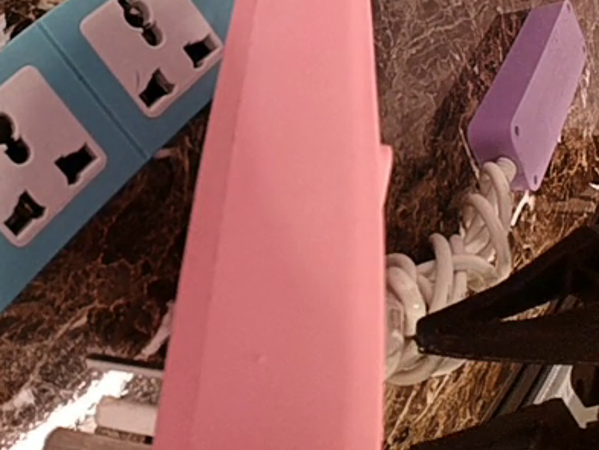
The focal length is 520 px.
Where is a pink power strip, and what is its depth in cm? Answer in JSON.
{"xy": [269, 432], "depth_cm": 6.1}
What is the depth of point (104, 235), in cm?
16.4
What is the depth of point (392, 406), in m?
0.243
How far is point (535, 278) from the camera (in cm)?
15.2
